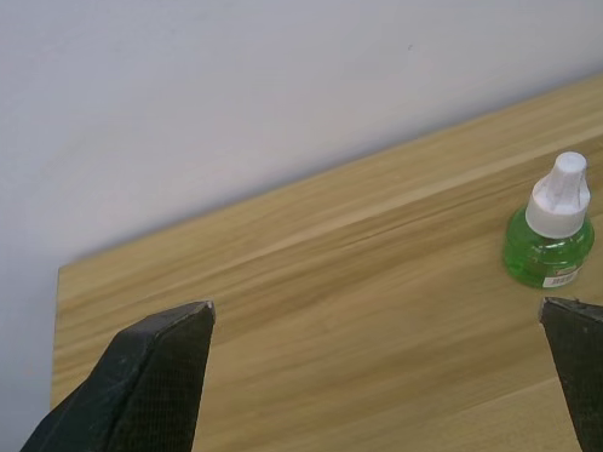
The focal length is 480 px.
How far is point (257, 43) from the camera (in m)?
0.264
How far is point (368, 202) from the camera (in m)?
0.331
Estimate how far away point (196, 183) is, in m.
0.323
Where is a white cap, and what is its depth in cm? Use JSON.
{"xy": [550, 226], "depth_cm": 24.4}
